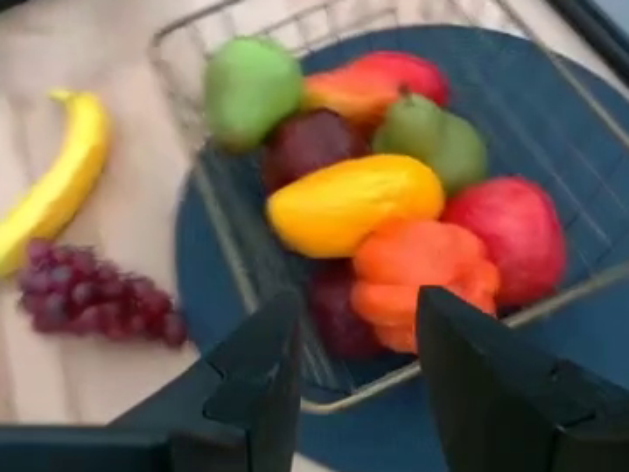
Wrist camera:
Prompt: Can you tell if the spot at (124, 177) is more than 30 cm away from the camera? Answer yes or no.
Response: yes

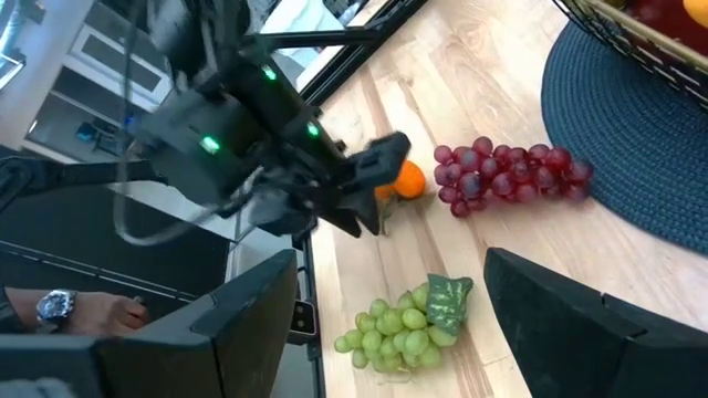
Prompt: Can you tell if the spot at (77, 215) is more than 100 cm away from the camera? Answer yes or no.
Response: yes

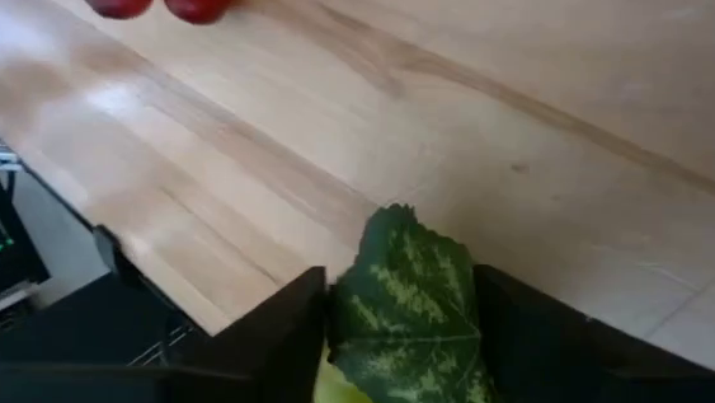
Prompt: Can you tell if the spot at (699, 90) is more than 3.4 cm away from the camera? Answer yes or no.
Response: yes

